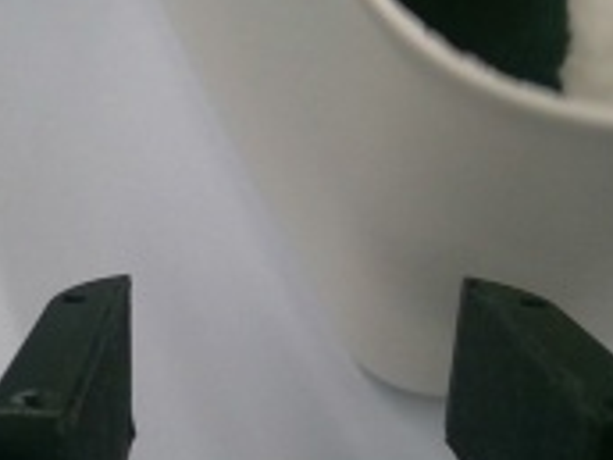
Q1. How far away from the viewer does the spot at pixel (69, 440) sit? Tell me briefly.
A1. Somewhere near 2.7in.

Q2. Now find how far the spot at pixel (269, 365) is from the spot at pixel (62, 201). Tell me briefly.
A2. Straight line: 3.6in.

Q3. How far is the spot at pixel (169, 301) from me, looking through this camera? Tell me briefly.
A3. Roughly 9.6in from the viewpoint.

Q4. Does the spot at pixel (55, 240) sit beyond the 7.7in mark from the camera? Return a boolean.
A4. True

Q5. What distance separates the spot at pixel (269, 365) from the camera? Tell me briefly.
A5. I'd estimate 9.3in.

